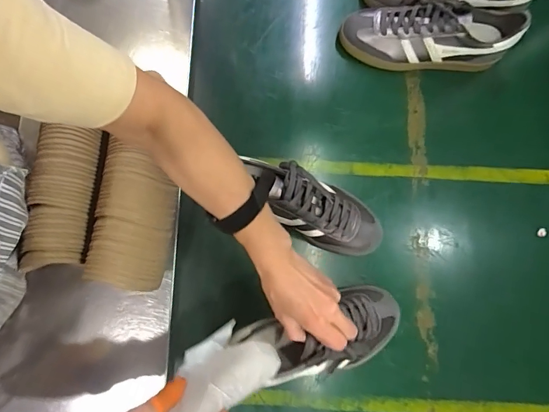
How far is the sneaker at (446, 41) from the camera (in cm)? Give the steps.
Edges: (337, 36), (523, 36)
Real size across the view ≈ 30.7 cm
Size in pixels = 523 − 337 = 186 px
Focal length ≈ 380 px
Depth = focal length × real size / size in pixels = 380 × 30.7 / 186 = 62.7 cm
